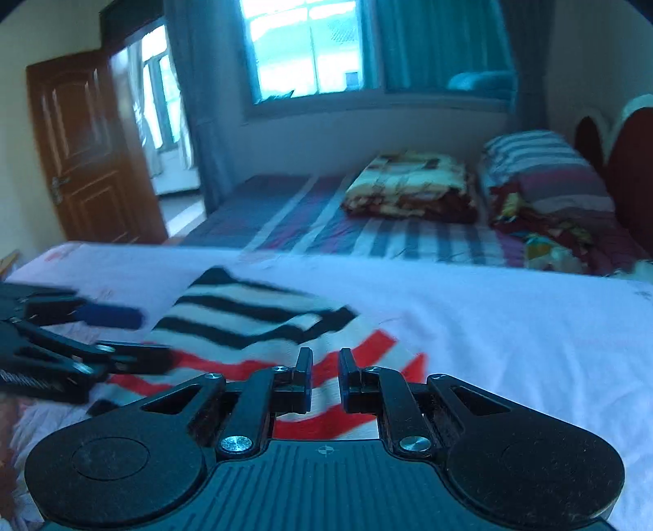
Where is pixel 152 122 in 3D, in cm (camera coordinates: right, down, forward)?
(-227.2, -206.6, 305.0)

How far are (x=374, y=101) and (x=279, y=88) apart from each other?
66.0 centimetres

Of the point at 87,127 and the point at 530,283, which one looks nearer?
the point at 530,283

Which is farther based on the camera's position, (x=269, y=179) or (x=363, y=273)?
(x=269, y=179)

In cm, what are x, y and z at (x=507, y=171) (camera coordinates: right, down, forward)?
(72.5, -45.0, 101.6)

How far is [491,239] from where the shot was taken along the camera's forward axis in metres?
0.921

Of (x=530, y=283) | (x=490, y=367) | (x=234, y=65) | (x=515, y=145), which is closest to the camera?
(x=490, y=367)

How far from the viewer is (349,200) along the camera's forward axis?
1143mm

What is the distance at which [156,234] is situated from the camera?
230.3cm

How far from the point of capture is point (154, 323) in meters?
0.326

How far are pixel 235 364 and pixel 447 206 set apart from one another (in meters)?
0.996

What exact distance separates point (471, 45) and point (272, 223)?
1620mm

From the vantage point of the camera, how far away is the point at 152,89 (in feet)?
9.325

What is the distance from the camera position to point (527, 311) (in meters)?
0.278

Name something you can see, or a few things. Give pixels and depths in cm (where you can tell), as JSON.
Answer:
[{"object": "window", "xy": [309, 49]}, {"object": "striped bedspread", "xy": [326, 228], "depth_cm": 112.2}, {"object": "folded patterned blanket", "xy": [412, 188], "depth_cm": 103.8}, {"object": "wooden door", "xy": [82, 150], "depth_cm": 153.9}]

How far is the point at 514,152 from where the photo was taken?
1.036 m

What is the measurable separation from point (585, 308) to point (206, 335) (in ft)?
1.337

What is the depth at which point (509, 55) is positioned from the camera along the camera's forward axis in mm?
1045
